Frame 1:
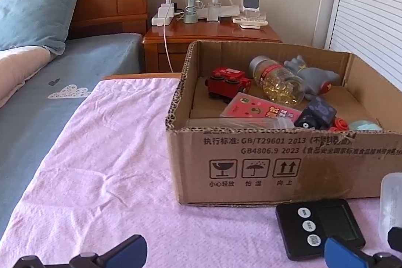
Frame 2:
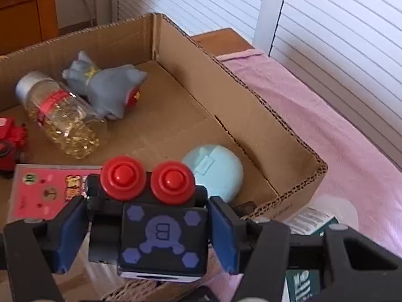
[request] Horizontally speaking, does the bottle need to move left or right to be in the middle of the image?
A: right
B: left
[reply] A
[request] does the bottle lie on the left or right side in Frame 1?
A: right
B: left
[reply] A
